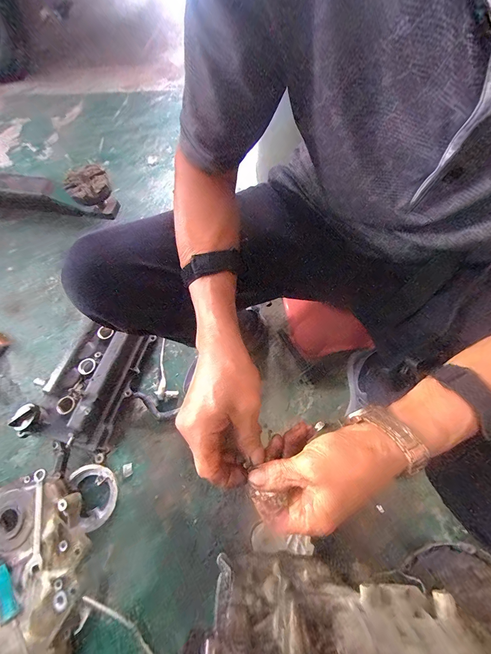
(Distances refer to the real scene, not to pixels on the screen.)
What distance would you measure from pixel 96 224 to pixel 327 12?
31.94 inches

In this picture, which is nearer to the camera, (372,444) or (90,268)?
(372,444)

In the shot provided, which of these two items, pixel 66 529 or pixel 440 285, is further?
pixel 66 529

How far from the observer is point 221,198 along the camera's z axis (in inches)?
11.48

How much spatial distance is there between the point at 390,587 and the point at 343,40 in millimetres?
578

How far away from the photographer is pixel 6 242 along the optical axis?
78.0cm

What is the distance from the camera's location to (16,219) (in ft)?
2.549

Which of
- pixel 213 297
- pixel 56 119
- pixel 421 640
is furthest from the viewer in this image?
pixel 56 119

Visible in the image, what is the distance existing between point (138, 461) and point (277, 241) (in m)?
0.542

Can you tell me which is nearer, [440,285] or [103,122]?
[440,285]

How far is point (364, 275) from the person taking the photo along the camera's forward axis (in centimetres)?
37.6

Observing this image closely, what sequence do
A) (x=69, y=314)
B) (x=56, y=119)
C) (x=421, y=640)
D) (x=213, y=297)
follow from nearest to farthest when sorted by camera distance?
(x=213, y=297) → (x=421, y=640) → (x=69, y=314) → (x=56, y=119)

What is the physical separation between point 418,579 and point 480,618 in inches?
5.95

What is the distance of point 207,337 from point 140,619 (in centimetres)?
58.7

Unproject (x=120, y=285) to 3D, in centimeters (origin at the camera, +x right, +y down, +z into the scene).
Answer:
(-16.2, -5.4, 35.6)

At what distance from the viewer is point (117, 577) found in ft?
1.697

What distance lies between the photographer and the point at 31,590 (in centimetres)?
46.4

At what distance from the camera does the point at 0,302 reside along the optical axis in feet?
2.381

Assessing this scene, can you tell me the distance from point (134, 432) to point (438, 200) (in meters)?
0.653

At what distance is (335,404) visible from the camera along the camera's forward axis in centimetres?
62.7

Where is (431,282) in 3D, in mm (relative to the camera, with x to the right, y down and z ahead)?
(230, -55, 340)

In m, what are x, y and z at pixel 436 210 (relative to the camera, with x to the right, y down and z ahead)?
(0.170, -0.104, 0.243)

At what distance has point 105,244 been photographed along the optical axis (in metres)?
0.318
